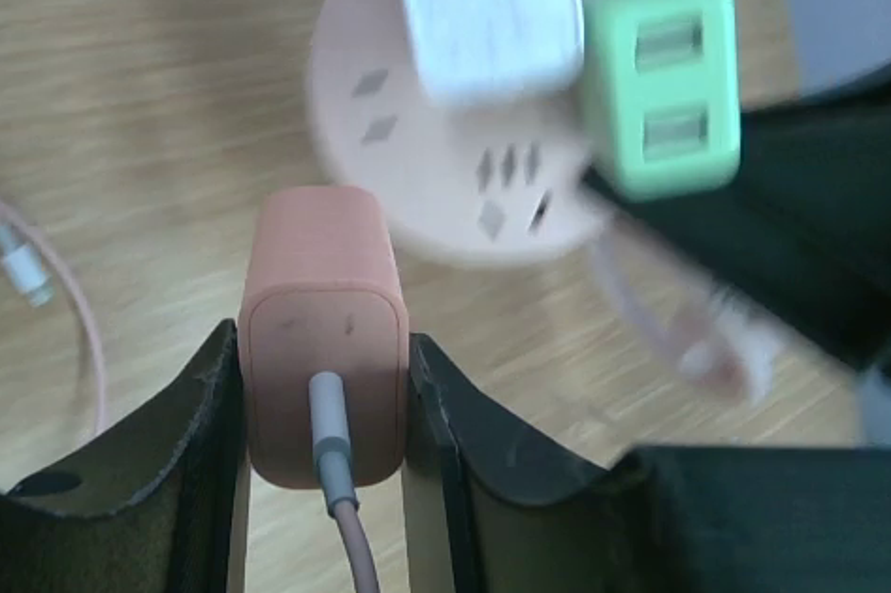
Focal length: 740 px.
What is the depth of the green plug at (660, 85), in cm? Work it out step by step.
Actual size ≈ 2.9 cm
Edge pixels: (583, 90), (737, 82)
Size in pixels = √((737 - 583)² + (90 - 82)²) = 154 px
Depth = focal length × actual size / size in pixels = 740 × 2.9 / 154 = 13.9 cm
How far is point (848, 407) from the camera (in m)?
0.517
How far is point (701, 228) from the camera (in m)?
0.180
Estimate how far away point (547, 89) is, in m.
0.181
